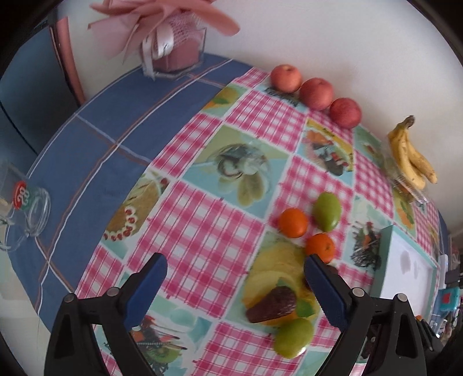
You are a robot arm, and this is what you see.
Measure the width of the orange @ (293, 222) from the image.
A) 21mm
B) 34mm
B
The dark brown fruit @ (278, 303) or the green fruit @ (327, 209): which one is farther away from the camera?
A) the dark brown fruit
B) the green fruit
B
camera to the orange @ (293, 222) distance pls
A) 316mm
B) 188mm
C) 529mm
B
